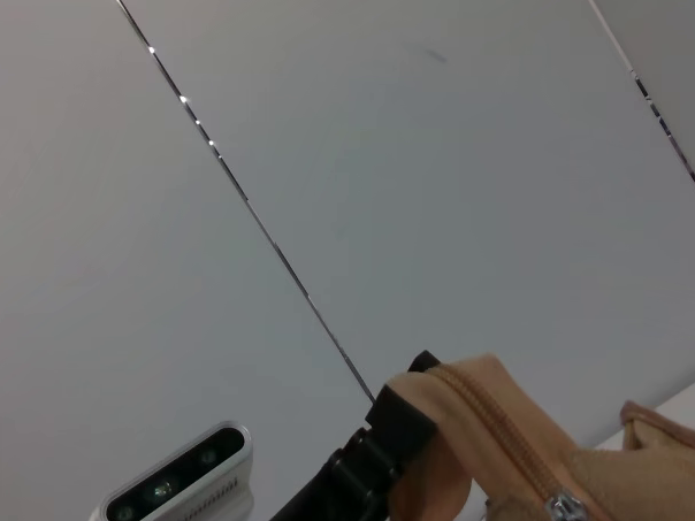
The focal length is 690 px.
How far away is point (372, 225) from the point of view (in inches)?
28.02

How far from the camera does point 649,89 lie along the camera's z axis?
721mm

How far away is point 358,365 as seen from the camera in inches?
28.11

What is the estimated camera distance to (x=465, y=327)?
2.364ft

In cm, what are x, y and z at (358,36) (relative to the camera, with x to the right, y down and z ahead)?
(1.1, -22.8, 70.9)

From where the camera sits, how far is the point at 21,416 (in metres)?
0.69

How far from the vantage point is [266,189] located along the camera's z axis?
0.70m

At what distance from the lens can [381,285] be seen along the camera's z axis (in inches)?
28.09

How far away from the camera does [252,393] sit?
0.70m

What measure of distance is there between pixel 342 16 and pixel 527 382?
42.1 centimetres

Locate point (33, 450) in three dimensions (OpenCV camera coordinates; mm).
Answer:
(-305, 185, 689)

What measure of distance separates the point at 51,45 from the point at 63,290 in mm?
239

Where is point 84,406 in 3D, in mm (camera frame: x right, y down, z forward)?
(-257, 143, 692)

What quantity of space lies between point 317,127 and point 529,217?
0.785 feet

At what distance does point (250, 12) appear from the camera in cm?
70.1

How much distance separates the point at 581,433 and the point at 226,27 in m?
0.55

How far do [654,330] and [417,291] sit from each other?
0.832 ft

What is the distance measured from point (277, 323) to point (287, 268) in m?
0.06
